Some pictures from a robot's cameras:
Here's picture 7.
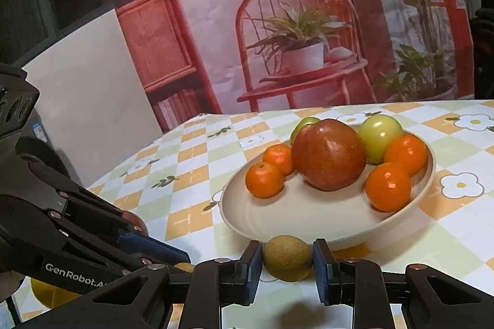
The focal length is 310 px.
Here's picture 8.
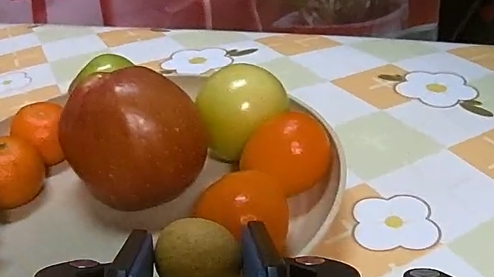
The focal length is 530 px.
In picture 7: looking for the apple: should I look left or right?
right
